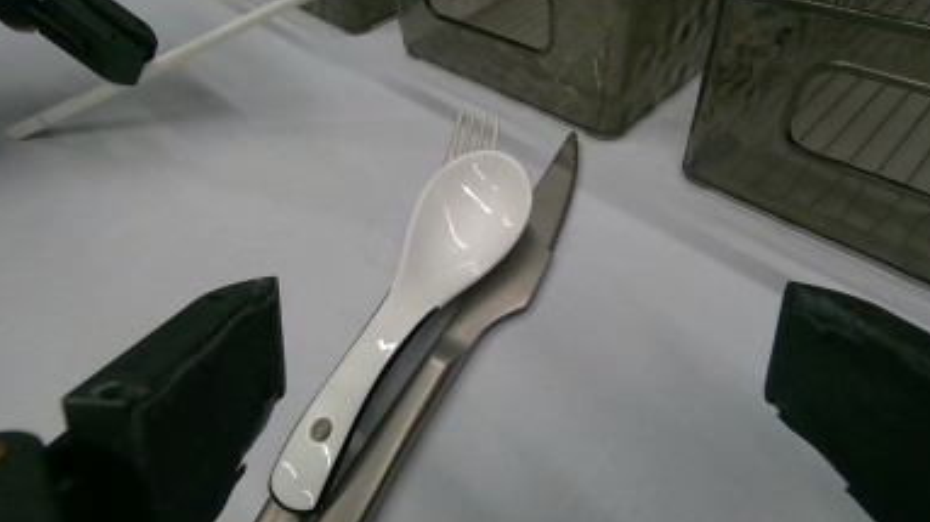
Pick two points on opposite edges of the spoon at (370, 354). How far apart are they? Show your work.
Actual size ≈ 13.3 cm
Edge pixels: (272, 492), (510, 158)
Apparent size = sqrt((510 - 272)^2 + (492 - 158)^2) = 410 px
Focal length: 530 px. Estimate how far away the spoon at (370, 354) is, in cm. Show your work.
Depth = focal length * actual size / apparent size = 530 * 13.3 / 410 = 17.2 cm
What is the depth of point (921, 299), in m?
0.164
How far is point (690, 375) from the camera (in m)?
0.156
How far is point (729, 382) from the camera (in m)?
0.153
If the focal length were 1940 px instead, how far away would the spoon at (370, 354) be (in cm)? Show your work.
Depth = focal length * actual size / apparent size = 1940 * 13.3 / 410 = 62.9 cm
